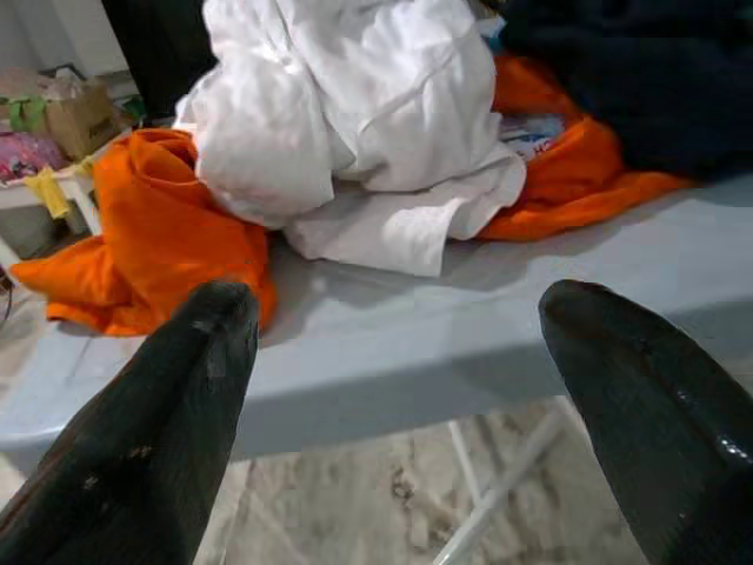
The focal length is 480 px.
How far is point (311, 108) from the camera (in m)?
0.215
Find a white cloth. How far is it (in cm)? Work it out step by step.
Pixel: (370, 93)
Opposite edges: (195, 137), (495, 137)
Size in pixels = 495 - 195 = 300 px
Actual size ≈ 13.5 cm
Distance = focal length · actual size / size in pixels = 480 · 13.5 / 300 = 21.6 cm
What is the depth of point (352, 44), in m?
0.234
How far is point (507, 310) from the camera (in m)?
0.195
